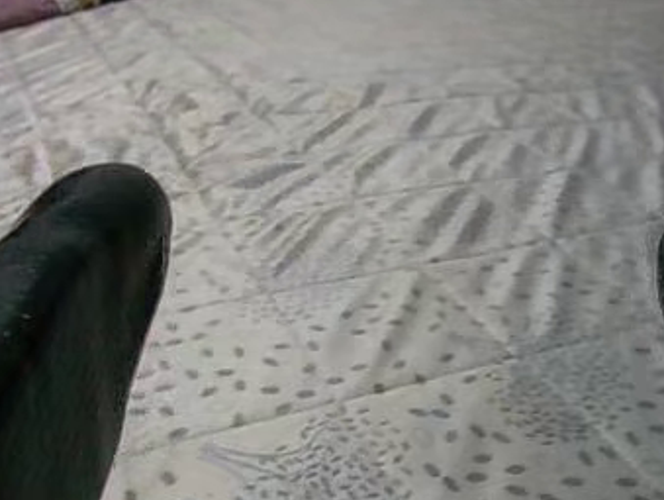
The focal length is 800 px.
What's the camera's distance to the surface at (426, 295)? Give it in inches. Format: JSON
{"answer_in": 18.1}
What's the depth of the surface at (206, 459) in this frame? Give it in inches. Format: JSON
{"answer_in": 13.6}
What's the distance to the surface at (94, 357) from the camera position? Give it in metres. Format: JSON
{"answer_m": 0.081}
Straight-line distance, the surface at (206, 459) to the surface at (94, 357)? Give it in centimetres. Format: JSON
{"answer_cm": 27.7}
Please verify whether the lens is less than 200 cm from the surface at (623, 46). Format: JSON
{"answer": true}
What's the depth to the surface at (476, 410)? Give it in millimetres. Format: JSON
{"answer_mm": 373}
